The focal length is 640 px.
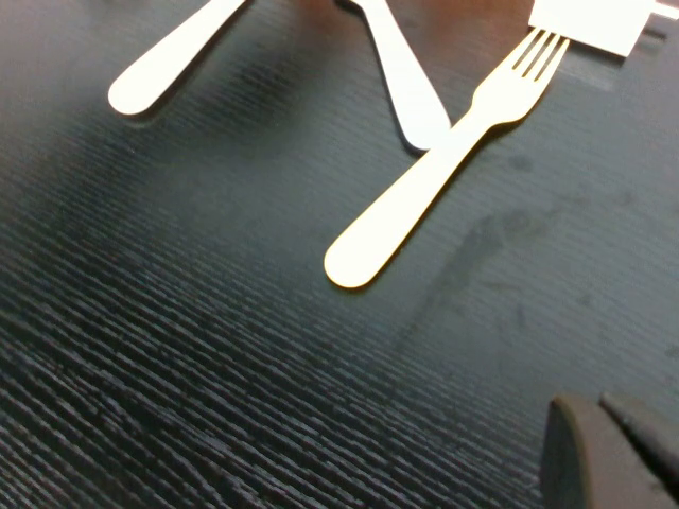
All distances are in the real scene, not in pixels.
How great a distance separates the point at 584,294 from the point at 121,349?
0.647ft

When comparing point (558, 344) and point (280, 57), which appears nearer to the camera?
point (558, 344)

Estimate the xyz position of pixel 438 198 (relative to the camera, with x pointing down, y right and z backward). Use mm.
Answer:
(-32, 47, -299)

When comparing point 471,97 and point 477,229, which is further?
point 471,97

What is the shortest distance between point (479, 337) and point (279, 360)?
84 millimetres

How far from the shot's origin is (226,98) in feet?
1.07

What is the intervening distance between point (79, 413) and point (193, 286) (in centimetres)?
6.8

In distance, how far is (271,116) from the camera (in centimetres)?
32.0

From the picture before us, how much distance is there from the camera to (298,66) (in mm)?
334

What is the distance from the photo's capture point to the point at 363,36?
342 millimetres

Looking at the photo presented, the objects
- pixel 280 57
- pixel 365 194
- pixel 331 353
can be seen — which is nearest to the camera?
pixel 331 353

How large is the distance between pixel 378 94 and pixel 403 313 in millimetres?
118

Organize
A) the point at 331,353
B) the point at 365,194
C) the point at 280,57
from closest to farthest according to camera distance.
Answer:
the point at 331,353
the point at 365,194
the point at 280,57

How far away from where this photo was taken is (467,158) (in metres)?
0.31

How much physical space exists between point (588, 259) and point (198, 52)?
219mm

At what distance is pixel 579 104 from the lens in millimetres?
321

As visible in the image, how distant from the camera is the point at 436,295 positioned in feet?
0.91

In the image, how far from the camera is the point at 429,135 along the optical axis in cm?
31.0

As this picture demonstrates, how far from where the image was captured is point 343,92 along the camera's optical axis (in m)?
0.33

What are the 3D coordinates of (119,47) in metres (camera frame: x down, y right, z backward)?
(-0.116, -0.115, -0.341)

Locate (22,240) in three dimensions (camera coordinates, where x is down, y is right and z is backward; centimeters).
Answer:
(-1.3, -14.2, -29.3)

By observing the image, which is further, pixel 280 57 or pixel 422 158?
pixel 280 57
